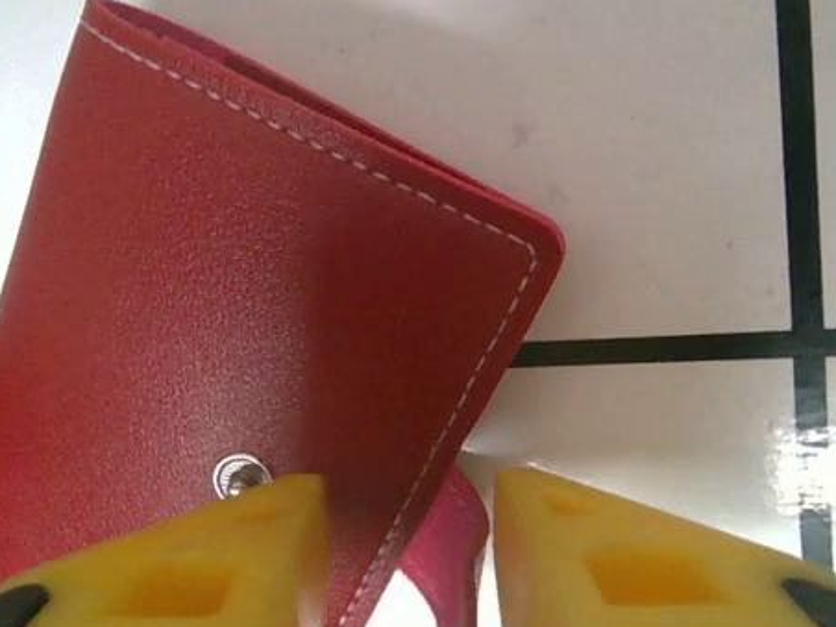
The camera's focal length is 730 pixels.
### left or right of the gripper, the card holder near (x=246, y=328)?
left

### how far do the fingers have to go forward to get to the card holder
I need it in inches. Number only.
0.5

